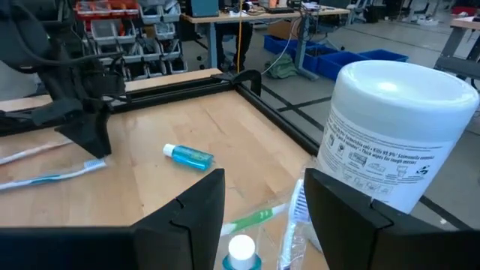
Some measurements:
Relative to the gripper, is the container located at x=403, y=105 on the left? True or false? false
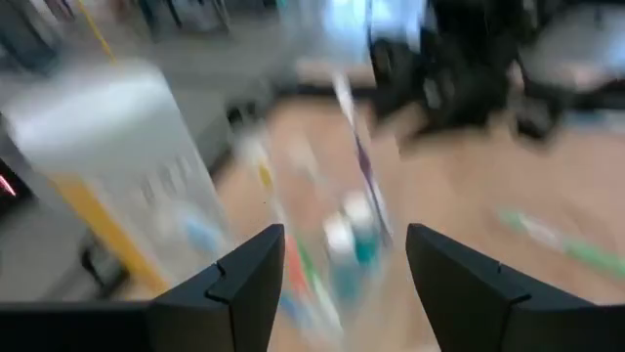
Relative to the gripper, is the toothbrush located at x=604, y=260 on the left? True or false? false
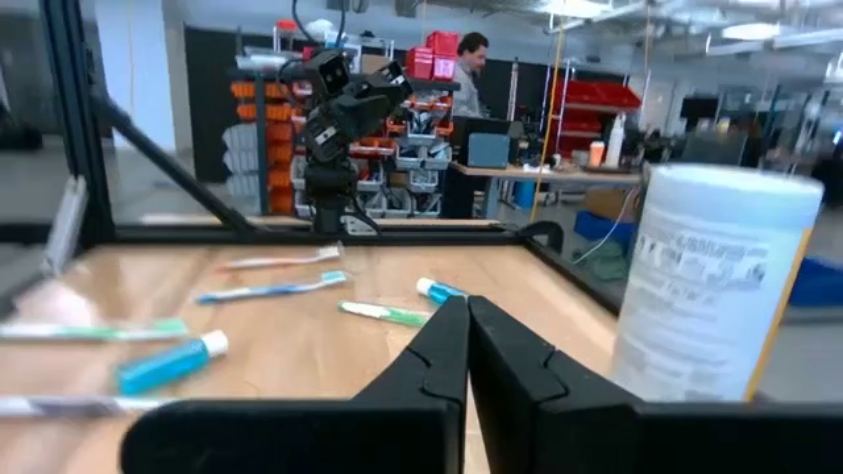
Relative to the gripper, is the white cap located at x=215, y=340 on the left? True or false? true
